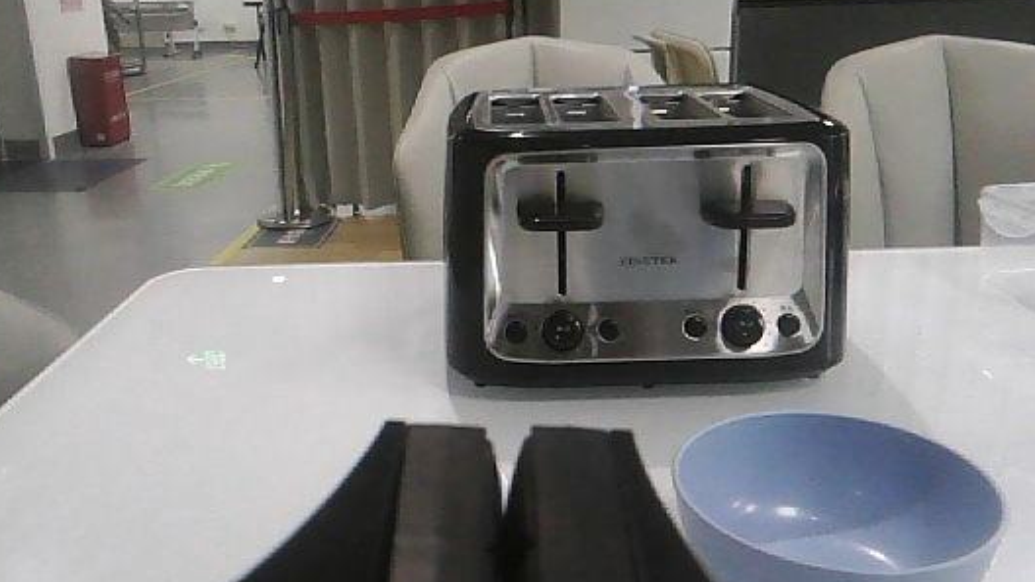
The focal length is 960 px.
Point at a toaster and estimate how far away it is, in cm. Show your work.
Position in the image: (649, 236)
Edge pixels: (446, 239), (846, 231)
Apparent size = sqrt((846 - 446)^2 + (239 - 231)^2) = 400 px
Actual size: about 24.7 cm
Distance from the camera = focal length * actual size / apparent size = 960 * 24.7 / 400 = 59.3 cm
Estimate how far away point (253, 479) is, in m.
0.53
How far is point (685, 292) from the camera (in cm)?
60.0
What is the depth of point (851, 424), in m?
0.46
